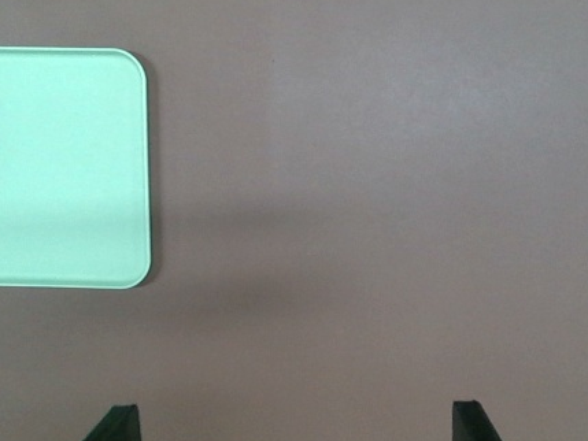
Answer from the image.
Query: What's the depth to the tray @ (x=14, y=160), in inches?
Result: 24.1 in
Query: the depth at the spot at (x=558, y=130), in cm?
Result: 55.7 cm
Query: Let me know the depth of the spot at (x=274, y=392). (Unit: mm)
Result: 628 mm
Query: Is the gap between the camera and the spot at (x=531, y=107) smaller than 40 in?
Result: yes
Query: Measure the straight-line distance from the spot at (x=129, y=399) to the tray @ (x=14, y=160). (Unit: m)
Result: 0.305 m
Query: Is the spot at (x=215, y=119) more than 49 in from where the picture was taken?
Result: no
